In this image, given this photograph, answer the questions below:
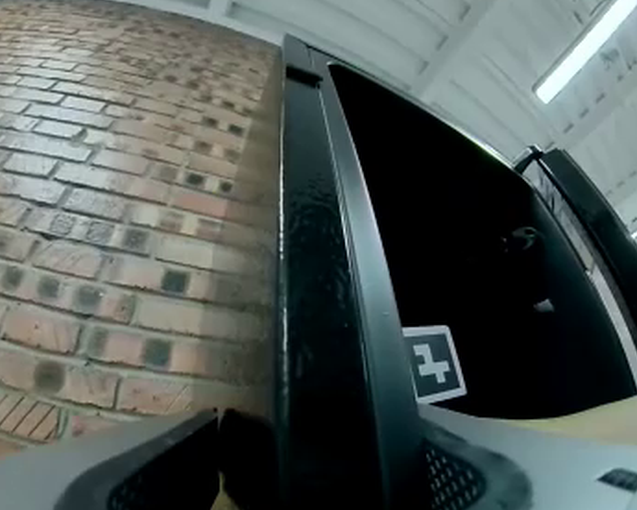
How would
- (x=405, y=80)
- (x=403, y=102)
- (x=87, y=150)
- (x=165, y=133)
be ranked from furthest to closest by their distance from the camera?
(x=405, y=80), (x=165, y=133), (x=87, y=150), (x=403, y=102)

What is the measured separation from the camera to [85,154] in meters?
0.442

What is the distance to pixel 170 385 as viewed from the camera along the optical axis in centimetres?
32.7

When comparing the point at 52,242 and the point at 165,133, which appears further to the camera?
the point at 165,133

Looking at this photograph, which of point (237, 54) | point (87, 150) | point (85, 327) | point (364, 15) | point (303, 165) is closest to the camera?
point (303, 165)

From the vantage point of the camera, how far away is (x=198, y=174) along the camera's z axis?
547 millimetres

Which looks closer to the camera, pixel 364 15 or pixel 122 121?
pixel 122 121

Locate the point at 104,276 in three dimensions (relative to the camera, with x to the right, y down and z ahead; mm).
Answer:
(-324, 31, 356)

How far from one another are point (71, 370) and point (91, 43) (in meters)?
1.043

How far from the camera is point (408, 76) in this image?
1807mm

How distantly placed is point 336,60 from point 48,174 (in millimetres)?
546

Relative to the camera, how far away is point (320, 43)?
1.578 meters

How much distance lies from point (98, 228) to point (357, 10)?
192.5 centimetres

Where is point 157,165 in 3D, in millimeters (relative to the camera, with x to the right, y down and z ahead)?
(-329, -188, 511)

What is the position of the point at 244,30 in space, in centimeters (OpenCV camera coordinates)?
(-37.0, -118.0, 120.6)

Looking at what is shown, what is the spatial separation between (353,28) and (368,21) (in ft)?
0.352

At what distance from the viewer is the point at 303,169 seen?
0.354 ft

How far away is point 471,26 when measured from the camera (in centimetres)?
145.1

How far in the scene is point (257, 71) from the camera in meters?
0.955

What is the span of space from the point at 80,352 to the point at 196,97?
2.345ft

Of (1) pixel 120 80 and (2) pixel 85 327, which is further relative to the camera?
(1) pixel 120 80

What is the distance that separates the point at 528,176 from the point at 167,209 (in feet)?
1.933

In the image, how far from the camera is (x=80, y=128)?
1.524 ft
